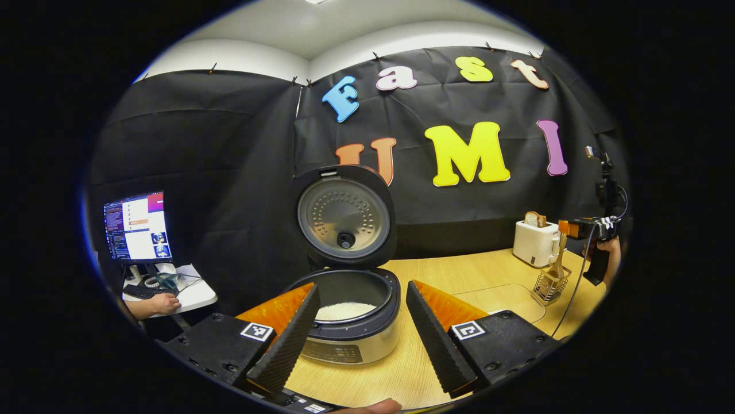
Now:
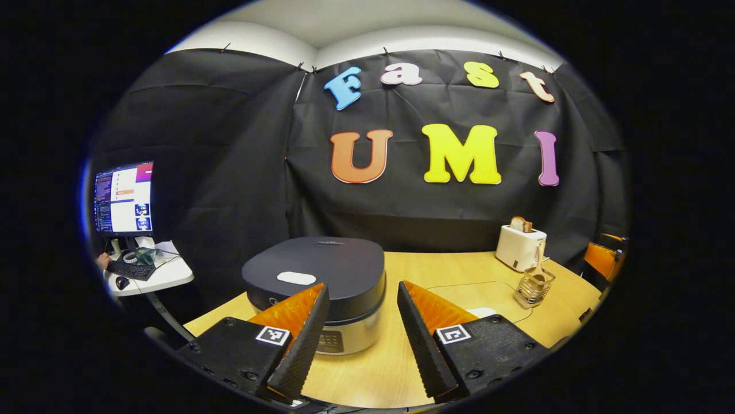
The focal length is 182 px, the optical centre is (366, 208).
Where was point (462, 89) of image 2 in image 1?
[458, 86]
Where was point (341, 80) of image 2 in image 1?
[338, 91]
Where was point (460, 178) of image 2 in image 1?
[469, 179]
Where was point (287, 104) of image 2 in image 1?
[288, 121]
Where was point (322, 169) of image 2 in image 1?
hidden
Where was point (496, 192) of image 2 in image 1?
[507, 189]
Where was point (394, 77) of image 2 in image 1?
[389, 83]
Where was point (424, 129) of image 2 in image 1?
[426, 132]
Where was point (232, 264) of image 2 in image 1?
[254, 282]
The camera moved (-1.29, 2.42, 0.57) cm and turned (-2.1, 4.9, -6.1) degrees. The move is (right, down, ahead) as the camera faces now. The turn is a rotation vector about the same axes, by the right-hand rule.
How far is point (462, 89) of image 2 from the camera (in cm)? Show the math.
In image 1: (458, 86)
Lens distortion: too large to triangulate
Estimated depth: about 59.1 cm
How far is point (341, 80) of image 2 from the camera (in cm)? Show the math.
In image 1: (338, 91)
Lens distortion: too large to triangulate
Estimated depth: about 81.6 cm
